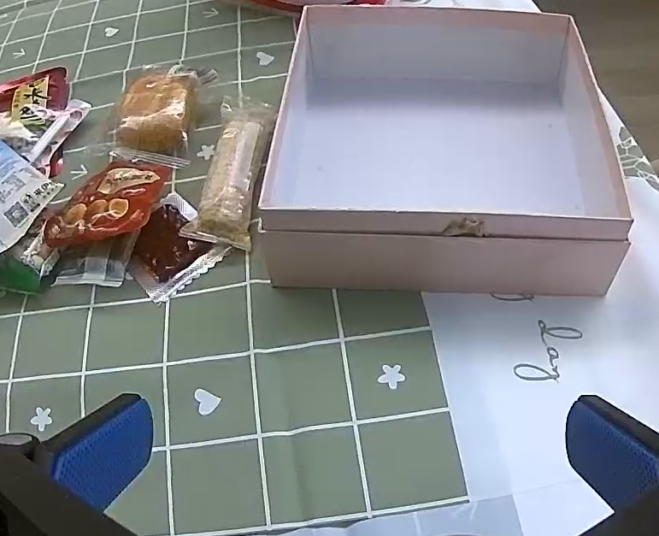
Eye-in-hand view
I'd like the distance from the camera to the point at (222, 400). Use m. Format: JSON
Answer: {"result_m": 0.331}
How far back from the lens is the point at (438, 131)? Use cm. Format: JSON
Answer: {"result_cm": 44.2}
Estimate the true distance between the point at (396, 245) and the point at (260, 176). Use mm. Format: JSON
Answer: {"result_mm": 134}
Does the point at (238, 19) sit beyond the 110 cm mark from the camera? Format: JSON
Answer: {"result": false}
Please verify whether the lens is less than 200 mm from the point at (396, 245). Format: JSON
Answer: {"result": false}
